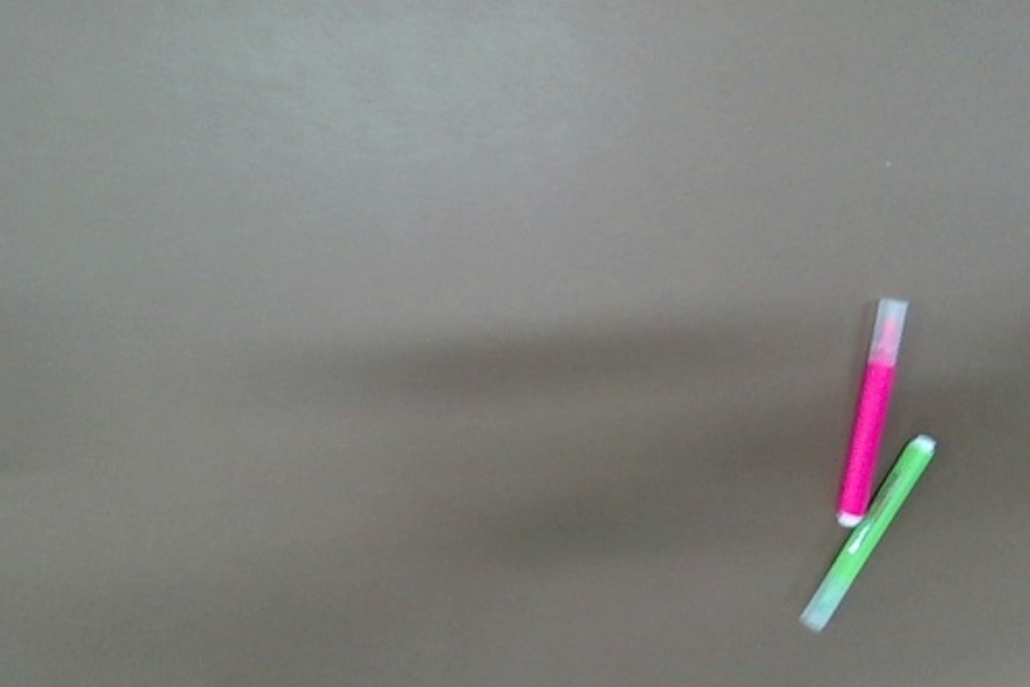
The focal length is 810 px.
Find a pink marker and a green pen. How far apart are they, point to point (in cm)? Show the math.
Pink marker: at (877, 384), depth ≈ 44.8 cm
Green pen: at (918, 452), depth ≈ 45.9 cm
Offset across the image ≈ 4.7 cm
Depth offset = 45.9 - 44.8 = 1.1 cm
Distance = √(offset across the image² + depth offset²) = √(4.7² + 1.1²) = 4.8 cm
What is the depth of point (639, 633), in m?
0.49
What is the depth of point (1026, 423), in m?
0.48
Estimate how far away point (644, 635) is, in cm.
49.0
